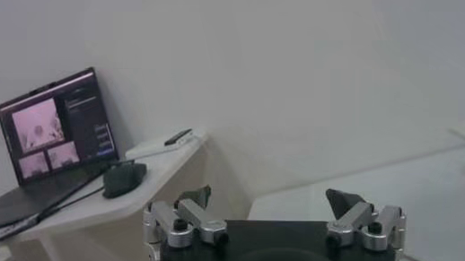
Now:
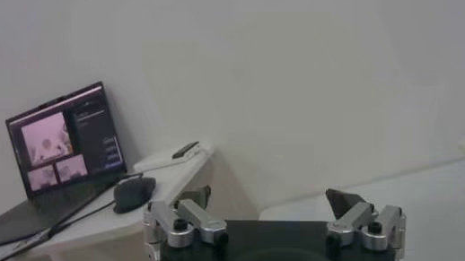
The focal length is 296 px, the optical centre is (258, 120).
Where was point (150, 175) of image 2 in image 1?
[141, 161]
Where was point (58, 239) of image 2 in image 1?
[48, 224]
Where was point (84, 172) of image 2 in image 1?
[76, 159]
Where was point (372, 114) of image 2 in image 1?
[365, 102]
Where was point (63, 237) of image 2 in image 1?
[52, 221]
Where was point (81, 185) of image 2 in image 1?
[72, 171]
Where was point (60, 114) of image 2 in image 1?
[51, 100]
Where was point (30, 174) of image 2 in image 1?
[21, 161]
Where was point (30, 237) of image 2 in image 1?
[18, 222]
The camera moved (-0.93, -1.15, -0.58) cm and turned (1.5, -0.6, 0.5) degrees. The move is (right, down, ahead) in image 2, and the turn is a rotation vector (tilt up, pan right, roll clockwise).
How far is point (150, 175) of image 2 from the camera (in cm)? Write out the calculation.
Same point in image 1: (141, 161)
Lens distortion: small
Corrected for the turn = (141, 161) rotated by (-1.5, 0.6, -0.5) degrees = (145, 170)
Parallax in x = 145 − 150 = -5 px, too small to triangulate
Depth ≈ 68.8 cm
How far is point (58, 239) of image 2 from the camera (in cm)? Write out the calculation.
Same point in image 1: (48, 224)
Lens distortion: small
Corrected for the turn = (48, 224) rotated by (-1.5, 0.6, -0.5) degrees = (52, 234)
Parallax in x = 52 − 58 = -6 px, too small to triangulate
Depth ≈ 49.1 cm
